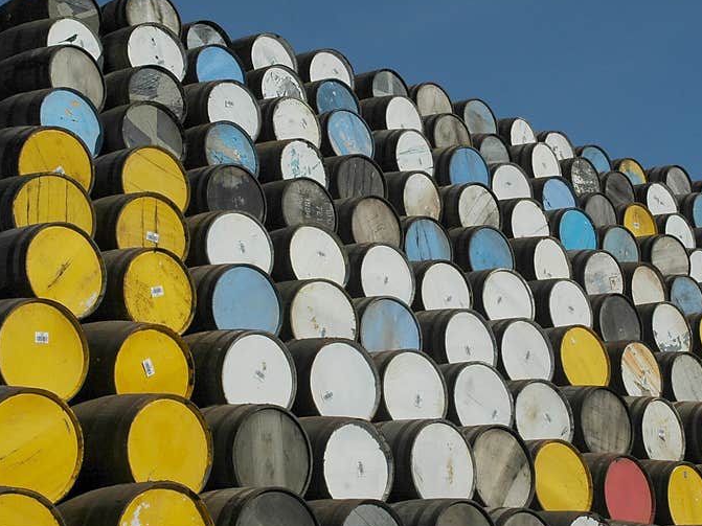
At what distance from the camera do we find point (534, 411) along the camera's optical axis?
9.05m

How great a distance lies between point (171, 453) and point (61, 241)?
144 centimetres

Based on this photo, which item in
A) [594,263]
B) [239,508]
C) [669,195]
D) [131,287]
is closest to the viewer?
[239,508]

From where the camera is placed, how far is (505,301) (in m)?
10.3

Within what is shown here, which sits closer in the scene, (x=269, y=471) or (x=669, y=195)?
(x=269, y=471)

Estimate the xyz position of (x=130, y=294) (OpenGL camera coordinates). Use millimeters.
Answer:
(-1288, -183, -7315)

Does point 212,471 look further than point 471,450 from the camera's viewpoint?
No

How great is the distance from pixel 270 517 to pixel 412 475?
156cm

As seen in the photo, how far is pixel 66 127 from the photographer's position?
8.76 m

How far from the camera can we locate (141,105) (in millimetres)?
9259

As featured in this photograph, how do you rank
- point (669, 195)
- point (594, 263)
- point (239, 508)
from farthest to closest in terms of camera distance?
point (669, 195)
point (594, 263)
point (239, 508)

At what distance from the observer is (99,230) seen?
794cm

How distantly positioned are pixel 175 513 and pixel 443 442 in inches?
94.5

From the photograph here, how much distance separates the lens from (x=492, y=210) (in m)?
11.4

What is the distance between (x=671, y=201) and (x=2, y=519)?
10.9 metres

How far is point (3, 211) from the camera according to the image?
24.1 ft

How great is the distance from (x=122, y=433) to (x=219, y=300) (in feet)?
5.84

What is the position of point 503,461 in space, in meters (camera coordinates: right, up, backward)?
(1.01, -1.31, -8.18)

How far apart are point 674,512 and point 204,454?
418 cm

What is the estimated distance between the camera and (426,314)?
941cm

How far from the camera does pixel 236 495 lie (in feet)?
20.3

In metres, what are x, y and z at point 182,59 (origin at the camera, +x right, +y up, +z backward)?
(-1.42, 1.72, -10.58)
